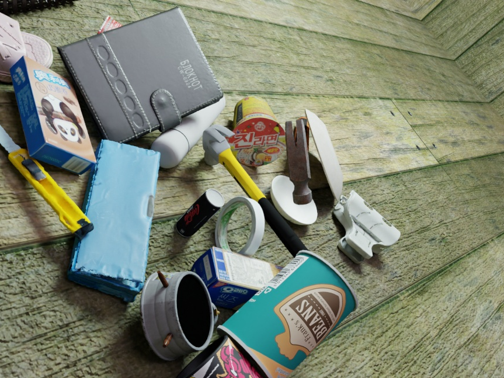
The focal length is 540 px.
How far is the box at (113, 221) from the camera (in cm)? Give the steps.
Edge pixels: (135, 146), (101, 292)
Physical size: about 19.2 cm
Size in pixels = sqrt((135 - 101)^2 + (292 - 146)^2) = 150 px
Distance from the camera = focal length * physical size / size in pixels = 540 * 19.2 / 150 = 69.1 cm
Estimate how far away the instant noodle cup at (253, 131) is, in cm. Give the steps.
Edge pixels: (256, 96), (256, 166)
Physical size: about 12.8 cm
Size in pixels = 166 - 96 = 70 px
Distance from the camera = focal length * physical size / size in pixels = 540 * 12.8 / 70 = 98.7 cm
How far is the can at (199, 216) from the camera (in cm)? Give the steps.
Edge pixels: (178, 234), (219, 192)
Physical size: about 8.2 cm
Size in pixels = sqrt((219 - 178)^2 + (234 - 192)^2) = 59 px
Distance from the camera = focal length * physical size / size in pixels = 540 * 8.2 / 59 = 75.1 cm
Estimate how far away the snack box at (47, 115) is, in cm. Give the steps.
Edge pixels: (30, 58), (64, 169)
Physical size: about 15.3 cm
Size in pixels = sqrt((64 - 30)^2 + (169 - 58)^2) = 116 px
Distance from the camera = focal length * physical size / size in pixels = 540 * 15.3 / 116 = 71.2 cm
